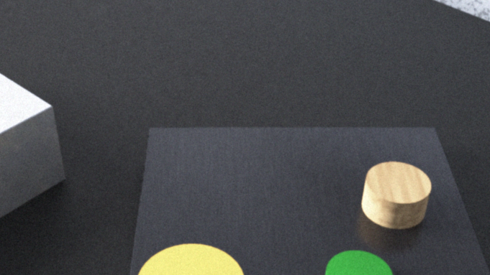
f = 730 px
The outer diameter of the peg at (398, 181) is 3.1 cm.
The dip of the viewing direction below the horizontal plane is 37°.
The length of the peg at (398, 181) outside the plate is 1.7 cm.
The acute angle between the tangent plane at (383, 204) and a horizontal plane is 90°.
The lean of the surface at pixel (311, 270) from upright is 90°.
